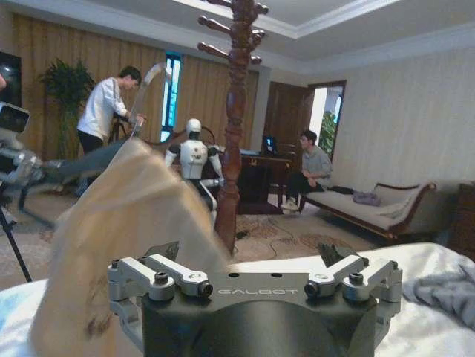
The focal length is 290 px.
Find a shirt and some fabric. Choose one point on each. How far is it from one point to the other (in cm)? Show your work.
Shirt: at (101, 107), depth ≈ 283.6 cm
Fabric: at (449, 291), depth ≈ 86.9 cm
Difference in the image plane ≈ 222.2 cm
Depth difference = 283.6 - 86.9 = 196.7 cm
Distance = √(difference in the image plane² + depth difference²) = √(222.2² + 196.7²) = 296.8 cm
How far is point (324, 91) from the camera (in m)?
5.063
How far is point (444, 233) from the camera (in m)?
3.193
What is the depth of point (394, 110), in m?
3.836
